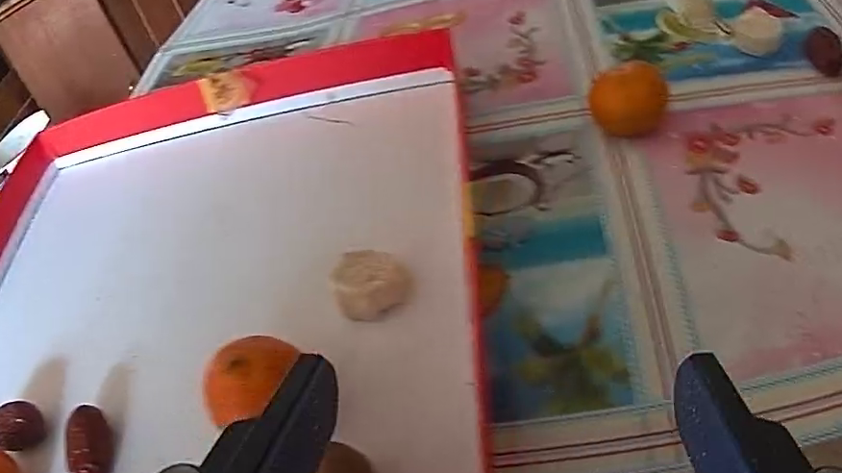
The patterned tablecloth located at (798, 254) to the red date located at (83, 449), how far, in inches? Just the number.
9.4
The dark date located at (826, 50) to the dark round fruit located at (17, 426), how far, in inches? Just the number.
14.2
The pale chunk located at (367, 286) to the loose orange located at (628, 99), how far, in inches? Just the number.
4.5
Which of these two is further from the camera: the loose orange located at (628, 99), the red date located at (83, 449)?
loose orange
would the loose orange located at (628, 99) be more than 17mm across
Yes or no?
Yes
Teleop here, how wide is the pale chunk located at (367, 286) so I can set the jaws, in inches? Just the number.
1.0
